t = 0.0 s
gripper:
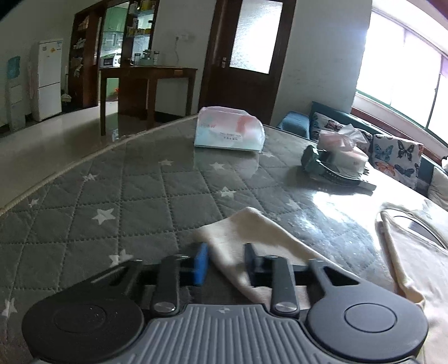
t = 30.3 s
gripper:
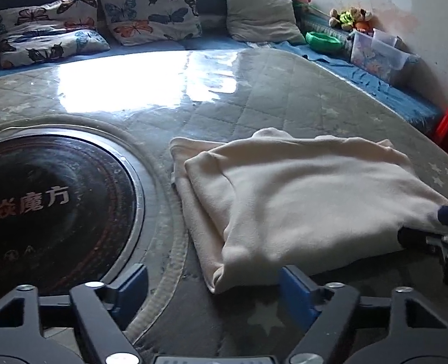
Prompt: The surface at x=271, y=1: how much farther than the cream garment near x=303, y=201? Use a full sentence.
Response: From the viewpoint, the surface at x=271, y=1 is farther than the cream garment near x=303, y=201 by approximately 6.0 feet.

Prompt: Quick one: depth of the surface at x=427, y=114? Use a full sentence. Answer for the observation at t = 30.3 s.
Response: From where the picture was taken, the surface at x=427, y=114 is about 5.0 feet away.

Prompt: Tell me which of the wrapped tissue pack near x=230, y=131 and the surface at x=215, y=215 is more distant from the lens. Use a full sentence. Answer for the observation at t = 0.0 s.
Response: From the camera's viewpoint, the farther of the wrapped tissue pack near x=230, y=131 and the surface at x=215, y=215 is the wrapped tissue pack near x=230, y=131.

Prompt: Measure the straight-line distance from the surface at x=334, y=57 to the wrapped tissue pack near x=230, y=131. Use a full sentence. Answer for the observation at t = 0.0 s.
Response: The distance of the surface at x=334, y=57 from the wrapped tissue pack near x=230, y=131 is about 6.6 feet.

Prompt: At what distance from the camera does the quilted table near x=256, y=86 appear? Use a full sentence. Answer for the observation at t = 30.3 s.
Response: The quilted table near x=256, y=86 appears at a camera distance of 1.6 feet.

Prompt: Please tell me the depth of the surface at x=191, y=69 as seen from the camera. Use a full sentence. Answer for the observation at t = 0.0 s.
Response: The distance from the camera to the surface at x=191, y=69 is 6.6 feet.

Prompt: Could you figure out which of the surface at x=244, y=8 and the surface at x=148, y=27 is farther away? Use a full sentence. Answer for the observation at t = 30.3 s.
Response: Looking at the surface at x=244, y=8 and the surface at x=148, y=27, the one further back is the surface at x=244, y=8.

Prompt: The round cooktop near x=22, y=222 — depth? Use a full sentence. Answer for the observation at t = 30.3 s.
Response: The distance from the camera to the round cooktop near x=22, y=222 comes out to 0.7 feet.

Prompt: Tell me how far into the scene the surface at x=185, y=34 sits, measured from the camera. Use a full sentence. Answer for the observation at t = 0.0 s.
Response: From where the picture was taken, the surface at x=185, y=34 is about 6.1 feet away.

